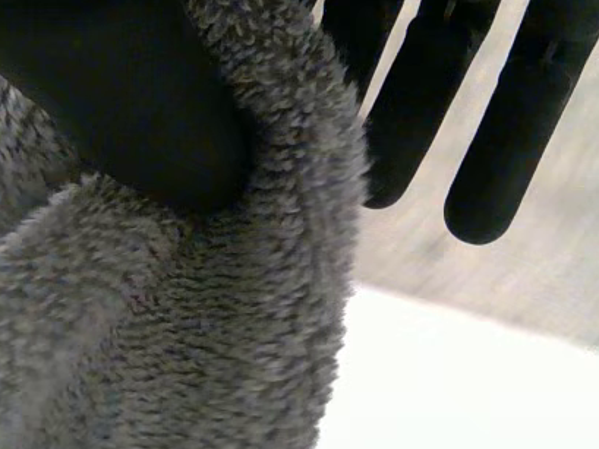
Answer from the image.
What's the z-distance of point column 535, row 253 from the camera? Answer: Roughly 61.8 centimetres from the viewpoint.
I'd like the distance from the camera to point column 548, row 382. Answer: About 54.5 centimetres.
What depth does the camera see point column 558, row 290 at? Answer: I'd say 61.9 centimetres.
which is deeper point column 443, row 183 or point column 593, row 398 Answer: Probably point column 443, row 183.
